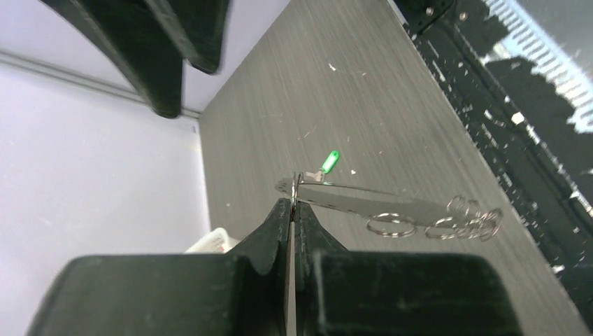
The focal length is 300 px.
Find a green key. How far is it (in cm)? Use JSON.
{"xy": [330, 162], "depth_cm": 58.4}
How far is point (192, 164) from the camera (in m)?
1.009
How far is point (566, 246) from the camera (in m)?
0.322
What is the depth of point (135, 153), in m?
0.890
